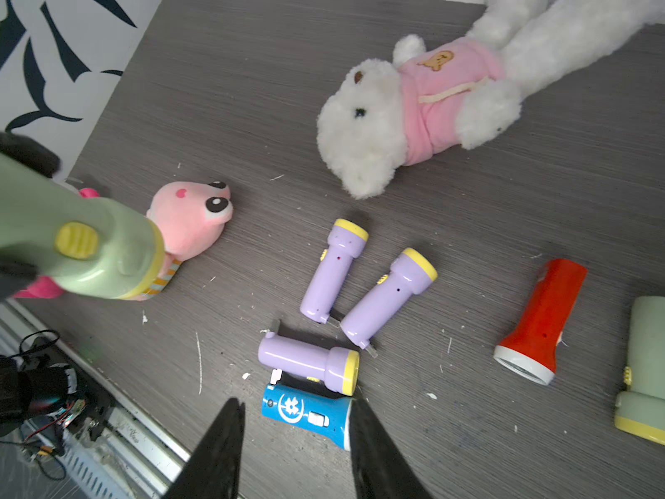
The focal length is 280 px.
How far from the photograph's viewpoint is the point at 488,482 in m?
0.301

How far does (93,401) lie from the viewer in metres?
0.376

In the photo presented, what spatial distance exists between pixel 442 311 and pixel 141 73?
0.681 meters

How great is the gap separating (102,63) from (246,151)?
1.367 ft

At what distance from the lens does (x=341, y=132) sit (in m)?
0.320

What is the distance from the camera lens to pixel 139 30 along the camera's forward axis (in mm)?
580

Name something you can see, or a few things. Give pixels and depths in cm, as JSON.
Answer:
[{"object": "pink plush", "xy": [190, 215], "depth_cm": 33.9}, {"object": "blue flashlight", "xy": [306, 409], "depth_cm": 30.8}]

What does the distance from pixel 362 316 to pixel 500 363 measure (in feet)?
0.496

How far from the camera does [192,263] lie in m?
0.413

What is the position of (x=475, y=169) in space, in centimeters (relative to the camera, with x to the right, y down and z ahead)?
(17.6, -9.3, 37.6)

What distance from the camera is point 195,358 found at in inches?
14.94

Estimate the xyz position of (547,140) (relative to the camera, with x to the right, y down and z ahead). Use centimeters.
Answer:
(25.5, -12.2, 37.0)

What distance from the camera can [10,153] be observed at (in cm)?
8.5

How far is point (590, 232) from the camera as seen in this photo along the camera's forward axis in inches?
13.42

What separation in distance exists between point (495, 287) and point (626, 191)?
16.7 cm

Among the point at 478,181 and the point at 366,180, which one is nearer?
the point at 366,180

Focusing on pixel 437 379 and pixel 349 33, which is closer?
pixel 437 379

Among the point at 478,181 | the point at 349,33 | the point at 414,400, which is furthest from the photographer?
the point at 349,33
